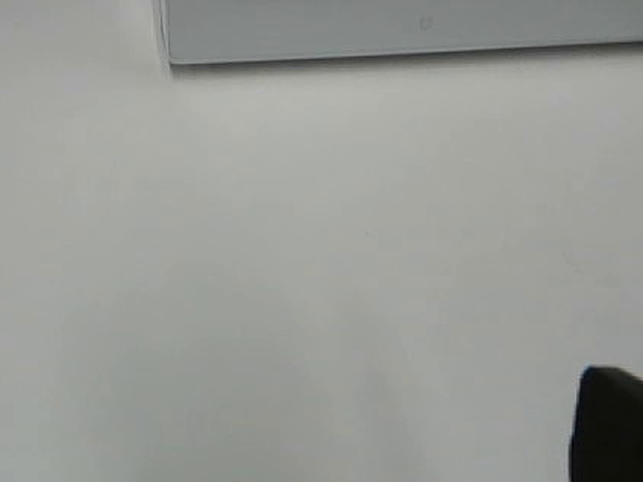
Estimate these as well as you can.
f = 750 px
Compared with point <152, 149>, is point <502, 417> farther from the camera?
no
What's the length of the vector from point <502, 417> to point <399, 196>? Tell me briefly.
Estimated: 14.3 cm.
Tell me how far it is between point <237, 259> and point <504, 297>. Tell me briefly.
Just about 14.9 cm.
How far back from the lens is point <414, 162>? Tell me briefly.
About 47.0 cm from the camera.
